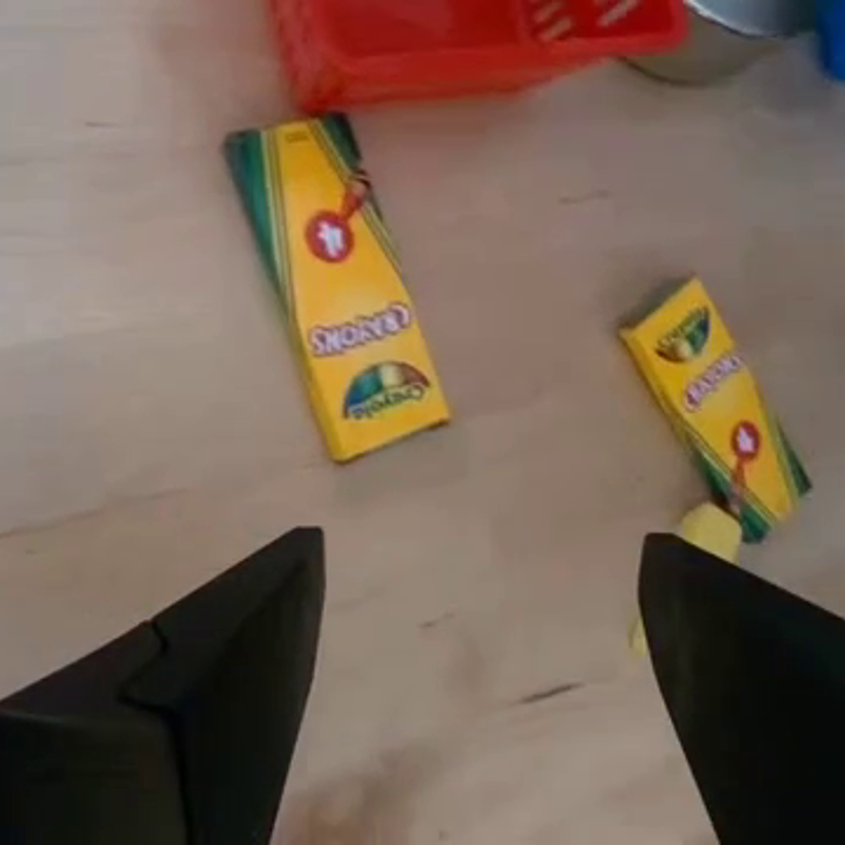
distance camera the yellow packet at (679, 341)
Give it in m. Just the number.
0.273
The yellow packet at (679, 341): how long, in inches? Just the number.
3.9
